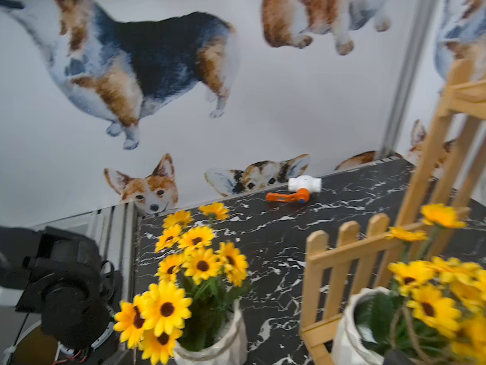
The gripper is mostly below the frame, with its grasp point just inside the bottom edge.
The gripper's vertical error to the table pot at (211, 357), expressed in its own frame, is 15.0 cm down.
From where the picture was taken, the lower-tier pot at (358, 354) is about 23.7 cm away.
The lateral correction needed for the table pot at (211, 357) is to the left.
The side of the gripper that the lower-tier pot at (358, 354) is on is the right.
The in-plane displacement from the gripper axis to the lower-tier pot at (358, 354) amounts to 9.2 cm right and 12.4 cm down.
